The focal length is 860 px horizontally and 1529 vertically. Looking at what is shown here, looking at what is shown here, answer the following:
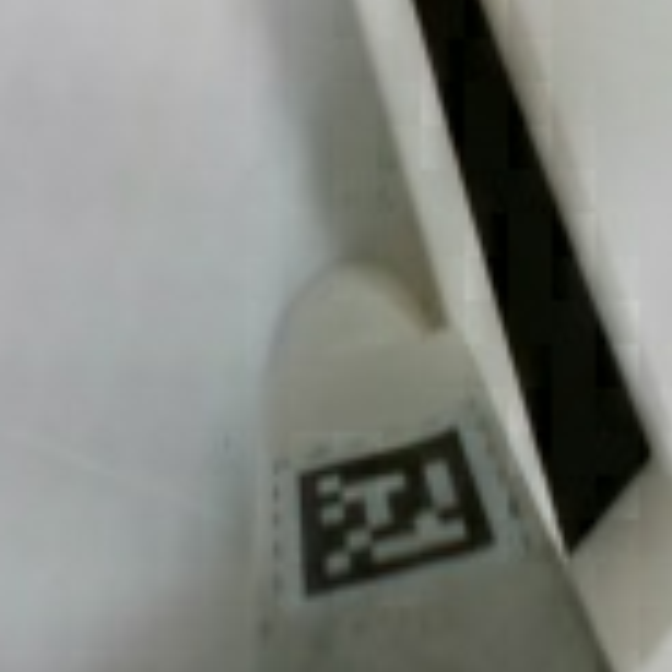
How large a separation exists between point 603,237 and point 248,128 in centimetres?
5.9

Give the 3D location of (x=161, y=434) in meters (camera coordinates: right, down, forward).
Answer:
(-0.031, 0.010, 0.154)

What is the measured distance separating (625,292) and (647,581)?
0.114ft

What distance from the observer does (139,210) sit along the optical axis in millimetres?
148

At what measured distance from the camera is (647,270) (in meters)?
0.128

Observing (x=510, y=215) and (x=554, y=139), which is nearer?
(x=554, y=139)

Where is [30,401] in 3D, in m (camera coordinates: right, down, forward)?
(-0.052, 0.006, 0.152)

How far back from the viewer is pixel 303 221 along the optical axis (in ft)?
0.491

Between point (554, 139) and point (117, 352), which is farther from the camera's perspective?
point (117, 352)

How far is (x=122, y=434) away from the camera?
154 millimetres

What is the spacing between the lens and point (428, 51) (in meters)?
0.148

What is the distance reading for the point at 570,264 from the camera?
0.155 m

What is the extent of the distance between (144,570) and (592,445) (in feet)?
0.275

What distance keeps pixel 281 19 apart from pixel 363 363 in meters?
0.045

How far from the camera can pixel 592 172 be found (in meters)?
0.125

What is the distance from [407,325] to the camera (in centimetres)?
14.4
